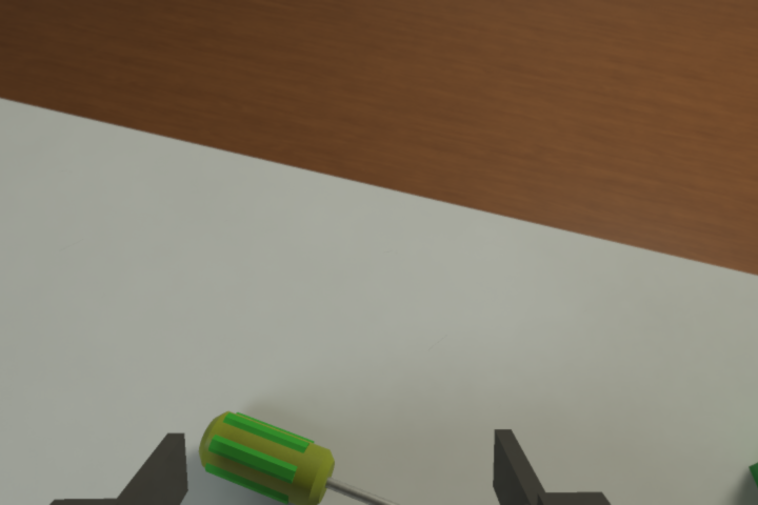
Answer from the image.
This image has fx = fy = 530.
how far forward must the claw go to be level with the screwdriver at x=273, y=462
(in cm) approximately 1.3 cm
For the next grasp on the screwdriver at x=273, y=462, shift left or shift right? left
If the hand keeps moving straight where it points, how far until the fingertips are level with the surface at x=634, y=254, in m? approximately 0.111 m
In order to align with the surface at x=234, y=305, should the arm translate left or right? left
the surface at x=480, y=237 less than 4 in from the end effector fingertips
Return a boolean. false
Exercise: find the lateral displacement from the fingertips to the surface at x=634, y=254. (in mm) 144 mm to the right
